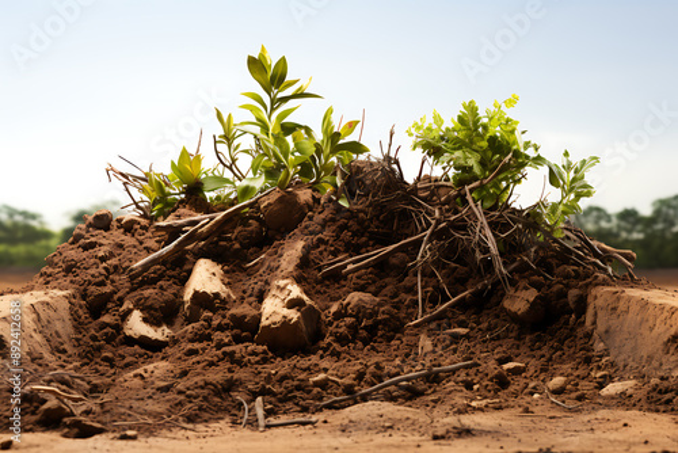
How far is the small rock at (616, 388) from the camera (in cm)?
234.4
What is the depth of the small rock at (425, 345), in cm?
267.1
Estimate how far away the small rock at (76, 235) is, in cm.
363.3
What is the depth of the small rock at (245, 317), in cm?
272.9
